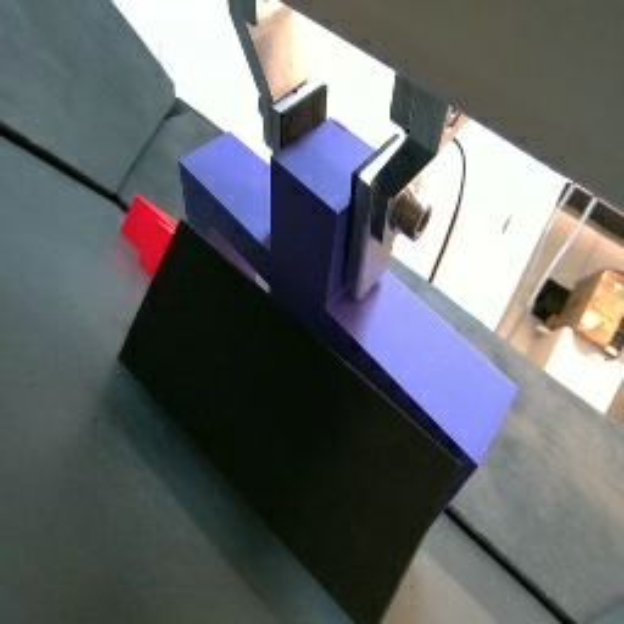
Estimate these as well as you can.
Input: Which of point (291, 259) and point (18, 505) is at the greater distance from the camera?
Output: Point (291, 259).
Input: How far off is point (164, 149) from whoever took this picture, in cm?
Output: 52.6 cm.
Input: how far away is point (18, 505) from point (149, 67)
I need it in cm.
Output: 57.1 cm.
Input: depth from camera for point (352, 166)
I need it in cm.
Output: 12.8 cm.
Input: From the camera, how far is point (149, 67), in cm?
Output: 53.6 cm.
